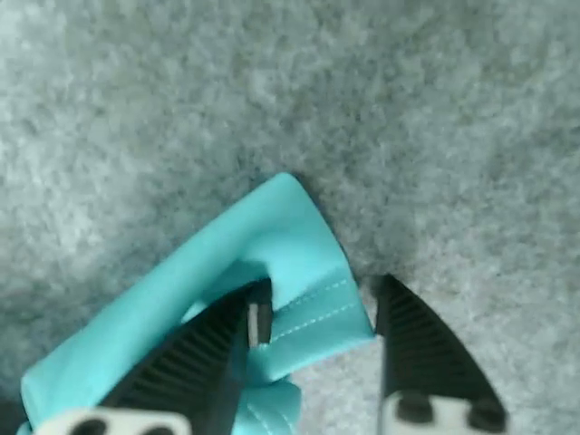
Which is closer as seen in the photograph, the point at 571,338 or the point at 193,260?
the point at 193,260

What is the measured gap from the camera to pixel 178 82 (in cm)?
9.4

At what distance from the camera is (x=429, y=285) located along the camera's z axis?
124mm

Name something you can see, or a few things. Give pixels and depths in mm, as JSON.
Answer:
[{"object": "teal shirt", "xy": [273, 246], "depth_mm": 107}]

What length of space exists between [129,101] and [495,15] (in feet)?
0.282

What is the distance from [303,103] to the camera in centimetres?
9.8

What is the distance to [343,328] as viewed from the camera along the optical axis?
0.384 feet

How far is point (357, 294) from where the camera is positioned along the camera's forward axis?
4.60 inches

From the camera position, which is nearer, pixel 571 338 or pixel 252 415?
pixel 252 415

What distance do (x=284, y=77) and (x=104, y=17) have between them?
0.040 m

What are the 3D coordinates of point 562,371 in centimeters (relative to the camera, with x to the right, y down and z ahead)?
(9.6, 5.4, 14.3)

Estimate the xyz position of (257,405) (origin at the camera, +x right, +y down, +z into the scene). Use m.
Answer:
(-0.008, 0.051, 0.112)

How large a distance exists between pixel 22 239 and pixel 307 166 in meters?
0.078

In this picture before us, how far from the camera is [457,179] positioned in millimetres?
109

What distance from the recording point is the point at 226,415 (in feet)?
0.298

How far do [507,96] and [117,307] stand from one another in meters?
0.109

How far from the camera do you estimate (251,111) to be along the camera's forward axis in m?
0.098
